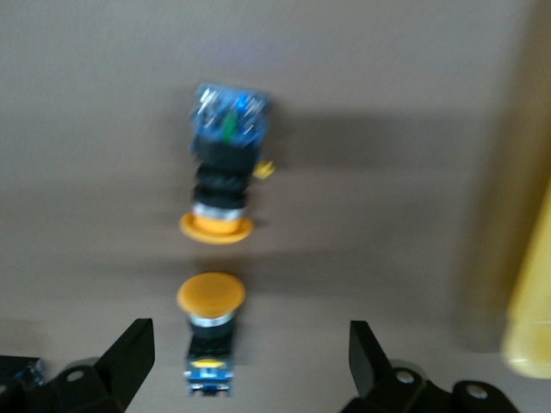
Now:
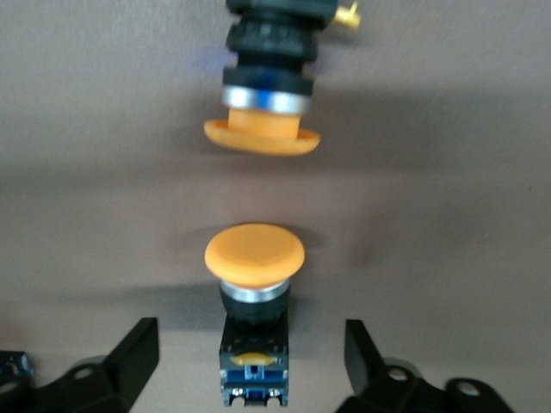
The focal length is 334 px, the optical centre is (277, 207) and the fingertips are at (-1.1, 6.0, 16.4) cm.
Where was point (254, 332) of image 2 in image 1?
[210, 345]
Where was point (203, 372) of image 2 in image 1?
[174, 373]
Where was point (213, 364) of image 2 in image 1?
[181, 367]
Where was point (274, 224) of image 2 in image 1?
[225, 271]
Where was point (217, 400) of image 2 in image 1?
[184, 394]
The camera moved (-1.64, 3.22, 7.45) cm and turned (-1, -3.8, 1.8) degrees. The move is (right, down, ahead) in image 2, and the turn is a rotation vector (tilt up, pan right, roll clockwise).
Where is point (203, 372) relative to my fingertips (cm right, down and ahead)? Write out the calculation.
Same point in image 1: (174, 373)
Lens distortion: small
With the camera's turn undone = (174, 373) rotated by (1, 3.8, -1.8) degrees = (204, 366)
Disparity in y = 366 - 372 = -6 px, too small to triangulate
Estimated depth ≈ 18.4 cm
Right of the camera = (x - centre x) · depth / focal length = (203 - 277) · 18.4 / 334 = -4.1 cm
Down from the camera = (y - centre y) · depth / focal length = (372 - 207) · 18.4 / 334 = 9.1 cm
Offset = (right, down, depth) - fingertips = (-4.1, 9.1, 18.4) - (-1.1, 6.0, 16.4) = (-3.0, 3.1, 2.0) cm
Would closing now pinch that exact spot? no
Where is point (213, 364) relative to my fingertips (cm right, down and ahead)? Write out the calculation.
Same point in image 1: (181, 367)
Lens distortion: small
With the camera's turn undone = (181, 367) rotated by (1, 3.8, -1.8) degrees = (210, 360)
Disparity in y = 360 - 364 = -4 px, too small to triangulate
Estimated depth ≈ 18.1 cm
Right of the camera = (x - centre x) · depth / focal length = (213 - 277) · 18.1 / 334 = -3.5 cm
Down from the camera = (y - centre y) · depth / focal length = (364 - 207) · 18.1 / 334 = 8.5 cm
Offset = (right, down, depth) - fingertips = (-3.5, 8.5, 18.1) - (-1.1, 6.0, 16.4) = (-2.4, 2.5, 1.7) cm
Would closing now pinch that exact spot? no
